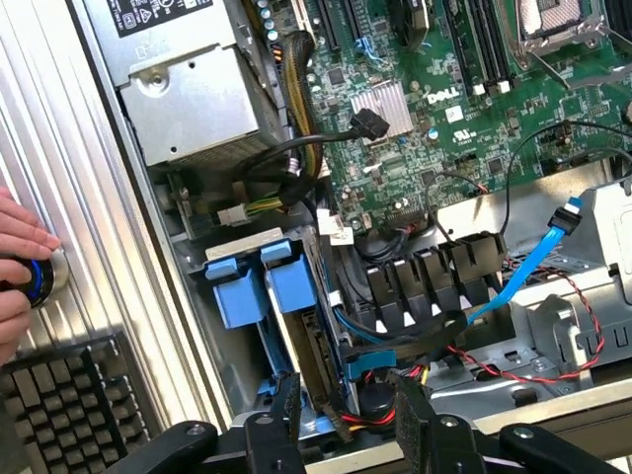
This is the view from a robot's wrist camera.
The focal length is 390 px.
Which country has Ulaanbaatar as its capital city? Ulaanbaatar is the capital city of Mongolia.
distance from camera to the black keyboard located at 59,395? Approx. 36.9 centimetres.
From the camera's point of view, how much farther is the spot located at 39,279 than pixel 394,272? Approx. 7.8 centimetres.
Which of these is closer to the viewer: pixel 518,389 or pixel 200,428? Pixel 200,428.
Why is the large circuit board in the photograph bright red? The large circuit board is actually green, not red.
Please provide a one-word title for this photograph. Hardware
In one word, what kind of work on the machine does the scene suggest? Repair
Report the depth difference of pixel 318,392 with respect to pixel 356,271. Approx. -13.6 centimetres.
